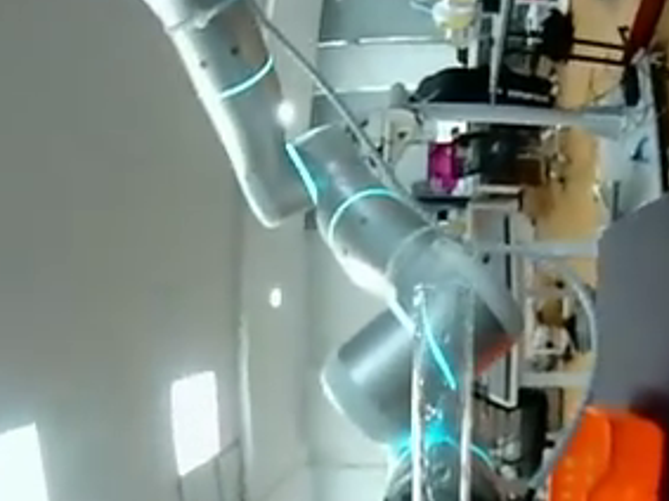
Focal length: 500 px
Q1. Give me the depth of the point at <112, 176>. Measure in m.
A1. 2.530 m

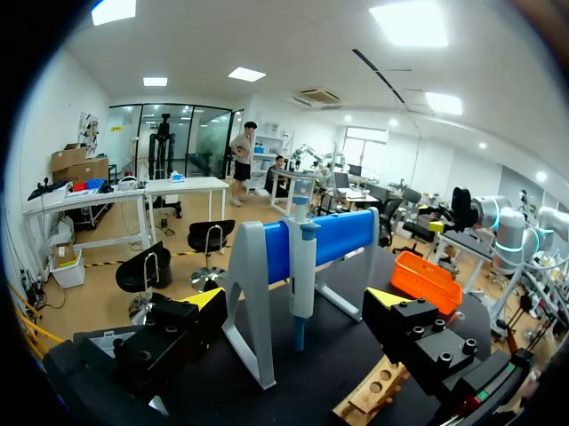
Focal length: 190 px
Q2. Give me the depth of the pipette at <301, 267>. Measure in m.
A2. 0.202 m

